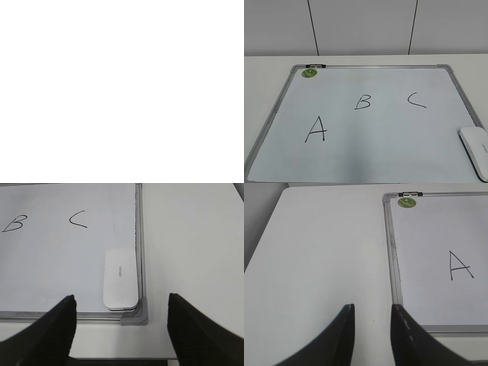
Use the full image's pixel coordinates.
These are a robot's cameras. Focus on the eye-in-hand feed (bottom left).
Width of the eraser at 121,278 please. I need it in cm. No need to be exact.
6
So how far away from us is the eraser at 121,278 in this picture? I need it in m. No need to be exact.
0.35
